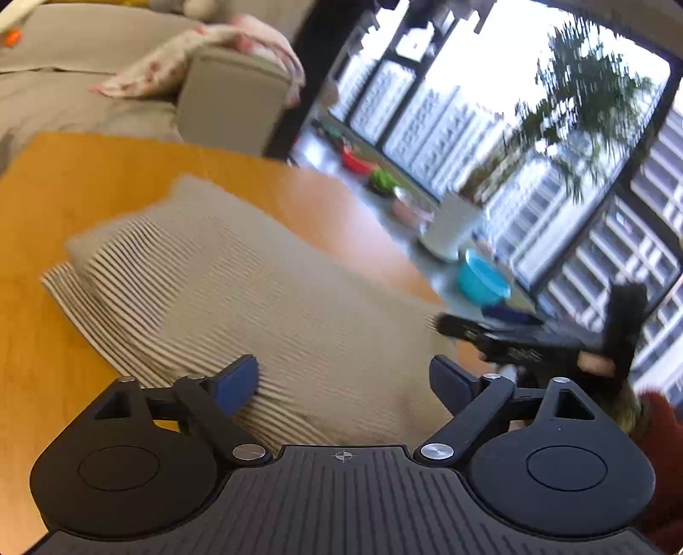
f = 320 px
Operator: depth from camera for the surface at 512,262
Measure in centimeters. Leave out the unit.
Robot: 197.9
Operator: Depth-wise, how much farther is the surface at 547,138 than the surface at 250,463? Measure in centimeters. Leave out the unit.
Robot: 139.6
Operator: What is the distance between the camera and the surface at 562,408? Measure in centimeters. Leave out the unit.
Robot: 7.3
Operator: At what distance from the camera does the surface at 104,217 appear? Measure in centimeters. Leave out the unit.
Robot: 22.7
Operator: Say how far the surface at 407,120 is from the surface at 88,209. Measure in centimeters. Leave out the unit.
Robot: 293.0
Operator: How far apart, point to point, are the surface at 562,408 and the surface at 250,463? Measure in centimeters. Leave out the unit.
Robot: 8.7
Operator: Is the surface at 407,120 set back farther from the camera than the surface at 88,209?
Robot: Yes
